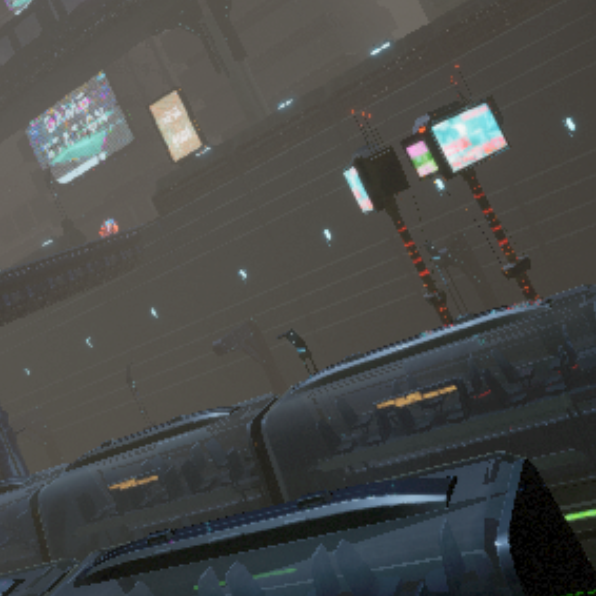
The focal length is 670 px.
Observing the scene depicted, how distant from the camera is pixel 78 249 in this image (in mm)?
35131

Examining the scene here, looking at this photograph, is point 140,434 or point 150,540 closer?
point 150,540

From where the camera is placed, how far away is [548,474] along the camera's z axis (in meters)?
15.7

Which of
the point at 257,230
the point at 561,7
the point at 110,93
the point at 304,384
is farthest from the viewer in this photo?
the point at 110,93

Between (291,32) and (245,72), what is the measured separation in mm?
8174

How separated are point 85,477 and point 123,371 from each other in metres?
19.9

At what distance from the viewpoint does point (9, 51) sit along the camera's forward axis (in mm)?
49925

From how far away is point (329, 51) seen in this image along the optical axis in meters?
41.2

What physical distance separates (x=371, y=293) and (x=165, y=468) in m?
15.7

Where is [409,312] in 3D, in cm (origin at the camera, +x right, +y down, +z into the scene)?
(524, 39, 3298)

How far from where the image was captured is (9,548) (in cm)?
2160

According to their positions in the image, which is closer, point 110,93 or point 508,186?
point 508,186

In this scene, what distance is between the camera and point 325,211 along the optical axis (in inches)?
1303

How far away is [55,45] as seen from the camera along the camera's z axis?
3706 cm

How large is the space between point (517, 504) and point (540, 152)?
77.1 feet

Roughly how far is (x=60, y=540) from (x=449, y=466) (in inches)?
458

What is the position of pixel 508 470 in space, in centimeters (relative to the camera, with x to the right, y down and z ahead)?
(405, 316, 1418)

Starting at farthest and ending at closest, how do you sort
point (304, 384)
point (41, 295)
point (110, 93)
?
point (110, 93), point (41, 295), point (304, 384)

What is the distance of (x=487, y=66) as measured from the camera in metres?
28.0

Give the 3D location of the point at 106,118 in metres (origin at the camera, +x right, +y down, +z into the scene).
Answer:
(-14.75, -13.87, 49.46)

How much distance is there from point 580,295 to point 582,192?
4500 millimetres

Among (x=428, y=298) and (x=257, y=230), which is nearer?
(x=428, y=298)

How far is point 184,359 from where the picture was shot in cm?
3943
